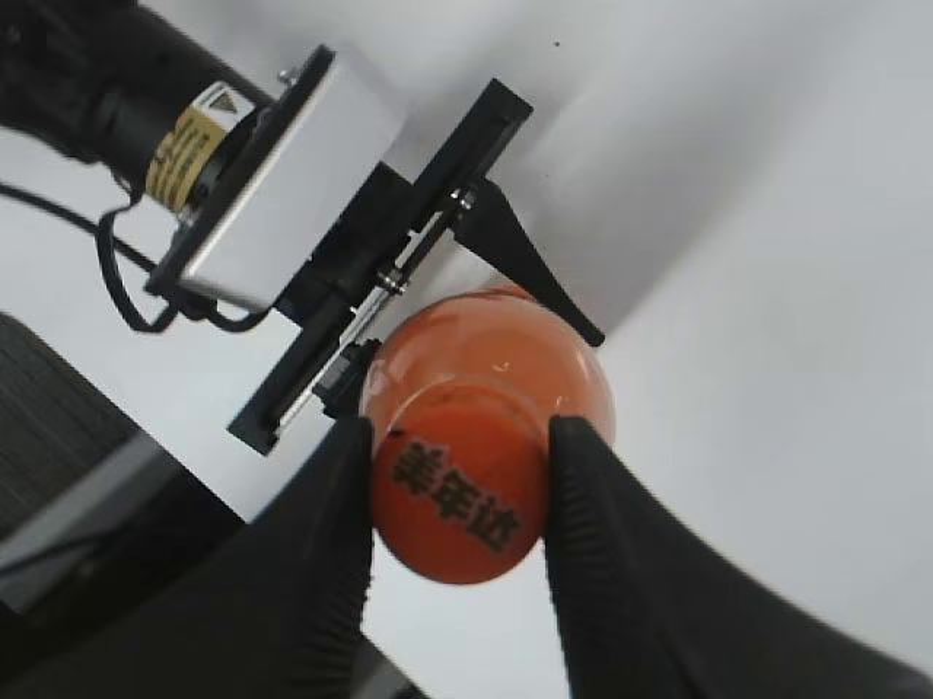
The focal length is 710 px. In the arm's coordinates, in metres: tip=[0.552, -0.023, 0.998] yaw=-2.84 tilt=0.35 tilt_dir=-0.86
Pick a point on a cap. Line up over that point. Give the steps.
Cap: pixel (458, 488)
Spot straight below the gripper: (462, 474)
Gap right in the picture ≈ 0.001 m
Gap up in the picture ≈ 0.002 m
Picture right, in the arm's axes = (cos(yaw), sin(yaw)) = (cos(-2.84), sin(-2.84)) = (-0.955, -0.297)
Picture up, in the arm's axes = (-sin(yaw), cos(yaw)) = (0.297, -0.955)
Move = gap right × picture right + gap up × picture up = 0.001 × (-0.955, -0.297) + 0.002 × (0.297, -0.955) = (0.000, -0.002) m
New position = tip + move = (0.552, -0.023) + (0.000, -0.002) = (0.552, -0.025) m
Distance to move = √(0.000² + (-0.002)²) = 0.002 m
Lined up before moving (within 0.02 m)? 0.002 < 0.02, so yes
